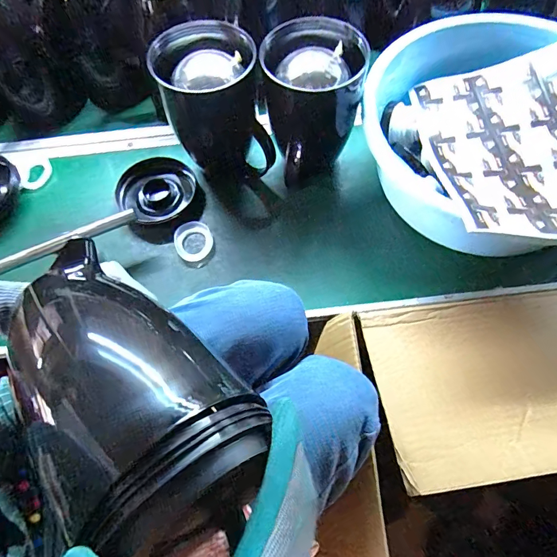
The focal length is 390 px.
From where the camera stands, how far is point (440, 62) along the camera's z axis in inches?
23.69

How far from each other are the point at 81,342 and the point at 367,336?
312 millimetres

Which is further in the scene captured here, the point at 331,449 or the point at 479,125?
the point at 479,125

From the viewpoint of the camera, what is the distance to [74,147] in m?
0.665

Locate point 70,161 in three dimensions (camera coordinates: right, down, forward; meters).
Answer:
(-0.347, -0.195, 0.657)

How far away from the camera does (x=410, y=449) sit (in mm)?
417

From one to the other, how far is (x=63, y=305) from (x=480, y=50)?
2.150 feet

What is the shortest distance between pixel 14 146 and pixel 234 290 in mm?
528

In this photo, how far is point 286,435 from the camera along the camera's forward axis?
0.723ft

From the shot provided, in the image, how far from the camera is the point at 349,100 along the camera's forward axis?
0.518 metres

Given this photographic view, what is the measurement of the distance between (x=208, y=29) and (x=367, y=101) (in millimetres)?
226

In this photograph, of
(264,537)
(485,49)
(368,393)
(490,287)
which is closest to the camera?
(264,537)

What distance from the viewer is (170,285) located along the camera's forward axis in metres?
0.560

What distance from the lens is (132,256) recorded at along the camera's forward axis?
1.897 ft

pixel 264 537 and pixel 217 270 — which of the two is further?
pixel 217 270

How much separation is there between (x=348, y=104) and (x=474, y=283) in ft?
0.969

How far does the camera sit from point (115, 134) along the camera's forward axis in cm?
67.0

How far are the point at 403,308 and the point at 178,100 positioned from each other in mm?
417

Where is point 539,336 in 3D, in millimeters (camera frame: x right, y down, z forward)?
(314, 70, 475)

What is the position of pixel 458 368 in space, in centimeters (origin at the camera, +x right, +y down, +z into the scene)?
(20.9, 10.5, 45.9)

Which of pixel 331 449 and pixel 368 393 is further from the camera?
pixel 368 393

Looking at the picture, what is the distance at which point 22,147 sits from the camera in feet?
2.174

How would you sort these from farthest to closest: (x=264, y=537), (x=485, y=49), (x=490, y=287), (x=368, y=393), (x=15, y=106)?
1. (x=15, y=106)
2. (x=485, y=49)
3. (x=490, y=287)
4. (x=368, y=393)
5. (x=264, y=537)
